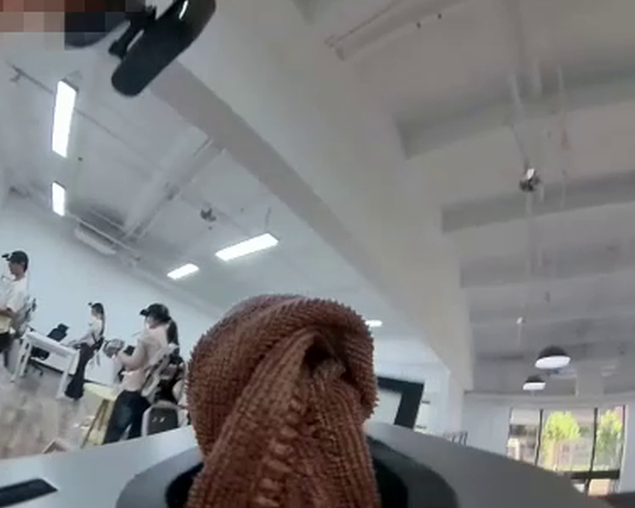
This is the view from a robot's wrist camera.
The distance from the camera to pixel <403, 280> is 2.3 meters.
From the lens, pixel <80, 292> is about 4.7 meters away.
The distance from the camera to pixel <156, 82> is 0.9 meters.
The distance between the lens and pixel <439, 70> is 1.9 meters.
